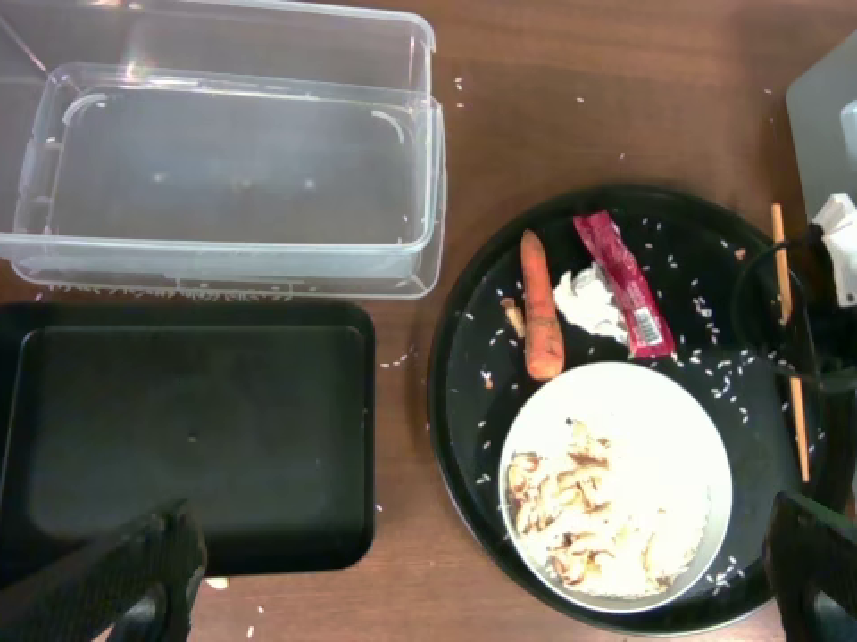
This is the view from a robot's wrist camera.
State the distance between the gripper fingertips and the carrot near (x=545, y=332). Tell me briefly.
The carrot near (x=545, y=332) lies roughly 14.4 inches from the fingertips.
